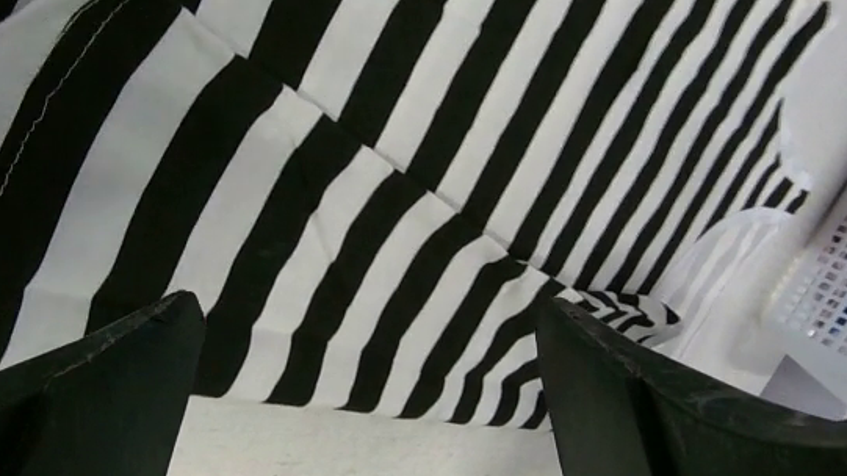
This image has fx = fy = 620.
**Question:** What's the straight-line gap from fingertip to the striped fabric at (136, 165)? Reply in plain English.
**Answer:** approx 8.2 centimetres

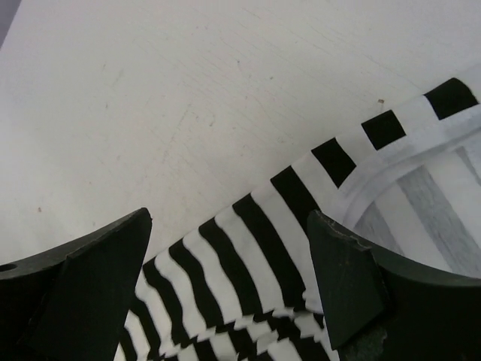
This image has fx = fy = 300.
**Question:** What's the straight-line gap from fingertip to the striped cloth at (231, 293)? Reply in plain English.
**Answer:** approx 13.1 centimetres

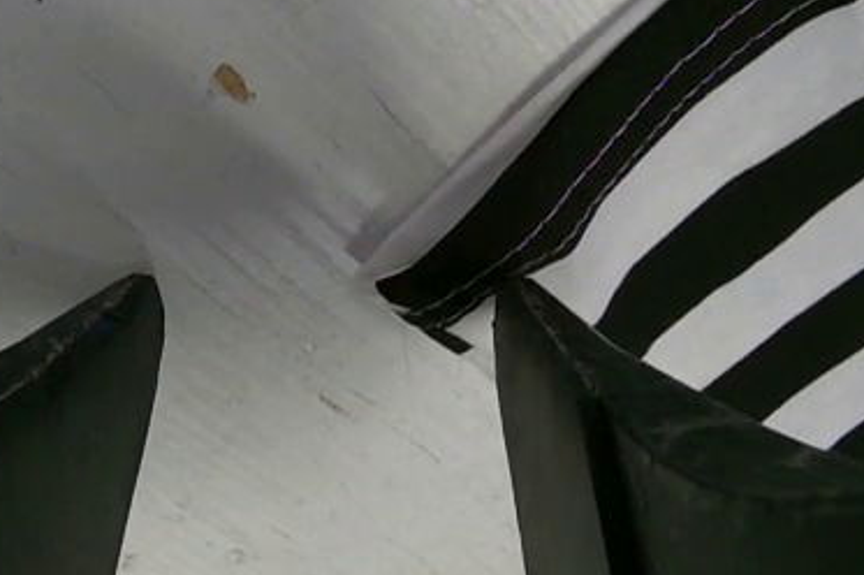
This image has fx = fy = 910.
**Question:** What's the straight-line gap from fingertip to the striped fabric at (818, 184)? Reply in plain English.
**Answer:** approx 9.0 centimetres

